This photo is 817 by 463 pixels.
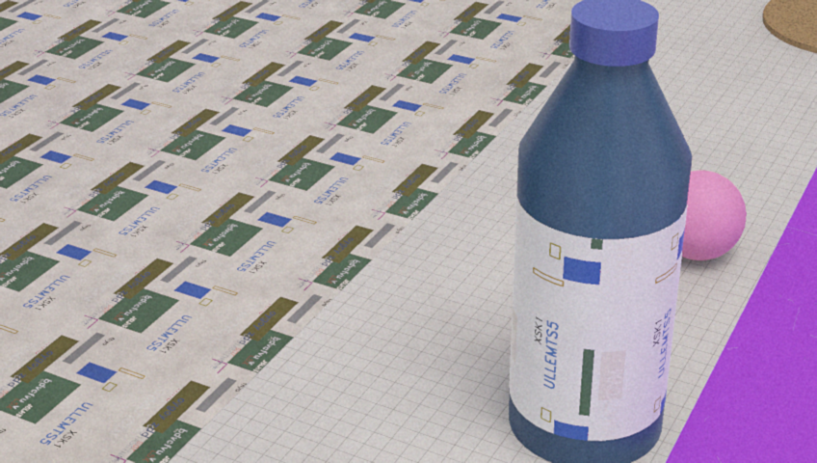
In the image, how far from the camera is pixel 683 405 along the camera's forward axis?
589 mm

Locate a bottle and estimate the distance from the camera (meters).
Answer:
(598,247), 0.501 meters

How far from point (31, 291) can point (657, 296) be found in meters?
1.885

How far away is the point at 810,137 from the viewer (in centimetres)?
78.6

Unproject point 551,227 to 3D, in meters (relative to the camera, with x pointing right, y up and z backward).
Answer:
(0.051, 0.002, -0.506)

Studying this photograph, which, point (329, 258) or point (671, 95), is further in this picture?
point (329, 258)

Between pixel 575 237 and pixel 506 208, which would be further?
pixel 506 208

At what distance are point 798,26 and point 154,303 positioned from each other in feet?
4.945

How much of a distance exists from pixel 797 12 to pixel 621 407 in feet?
1.532

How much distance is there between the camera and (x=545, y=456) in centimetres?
56.0

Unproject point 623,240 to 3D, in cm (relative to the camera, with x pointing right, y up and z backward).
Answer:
(7.6, -0.3, -50.0)

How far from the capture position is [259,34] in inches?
122.39

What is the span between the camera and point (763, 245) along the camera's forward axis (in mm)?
693

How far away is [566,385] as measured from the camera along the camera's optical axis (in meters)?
0.537

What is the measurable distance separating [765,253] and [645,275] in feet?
0.645

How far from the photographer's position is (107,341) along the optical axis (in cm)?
215.5

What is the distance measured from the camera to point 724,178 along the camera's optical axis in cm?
66.7

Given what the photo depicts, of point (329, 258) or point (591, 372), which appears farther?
point (329, 258)
